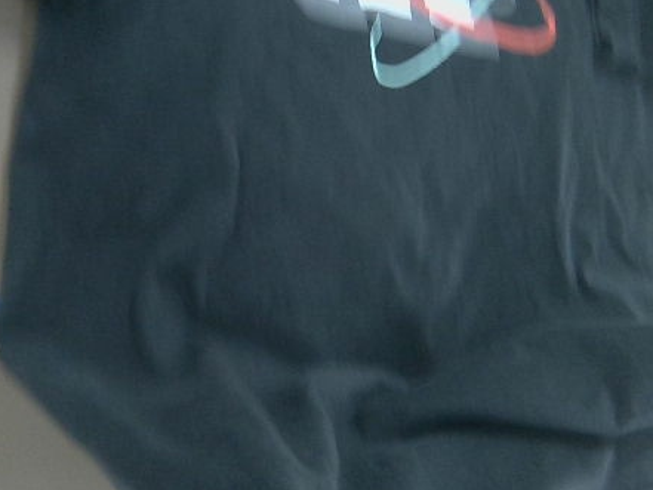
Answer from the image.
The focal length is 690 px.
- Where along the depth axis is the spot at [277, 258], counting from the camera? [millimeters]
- 355 millimeters
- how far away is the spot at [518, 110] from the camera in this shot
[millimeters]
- 474 millimeters
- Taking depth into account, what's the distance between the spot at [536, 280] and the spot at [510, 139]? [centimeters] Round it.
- 9 centimeters
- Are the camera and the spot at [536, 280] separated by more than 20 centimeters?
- yes
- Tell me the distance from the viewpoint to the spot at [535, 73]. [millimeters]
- 485 millimeters
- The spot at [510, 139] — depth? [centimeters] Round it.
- 47 centimeters
